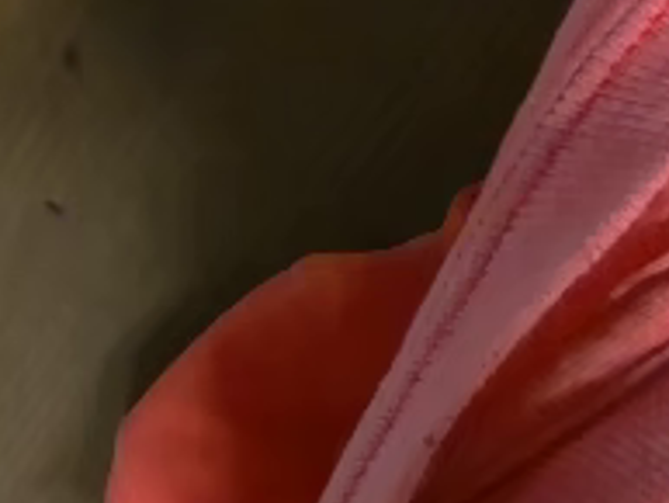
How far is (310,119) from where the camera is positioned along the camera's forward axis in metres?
0.269

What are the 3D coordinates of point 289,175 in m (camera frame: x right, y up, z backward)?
(-0.011, 0.018, -0.272)

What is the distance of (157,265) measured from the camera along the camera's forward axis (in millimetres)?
280

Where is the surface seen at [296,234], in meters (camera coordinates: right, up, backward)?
(-0.009, 0.004, -0.273)

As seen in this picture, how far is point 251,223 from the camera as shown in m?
0.275

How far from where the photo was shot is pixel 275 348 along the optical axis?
241mm

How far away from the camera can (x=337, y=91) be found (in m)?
0.268

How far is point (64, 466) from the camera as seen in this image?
29.0cm

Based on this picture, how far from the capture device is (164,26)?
275 millimetres

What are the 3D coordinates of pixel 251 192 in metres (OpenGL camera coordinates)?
(-0.020, 0.014, -0.274)

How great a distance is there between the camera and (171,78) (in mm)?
276

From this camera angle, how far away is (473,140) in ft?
0.861
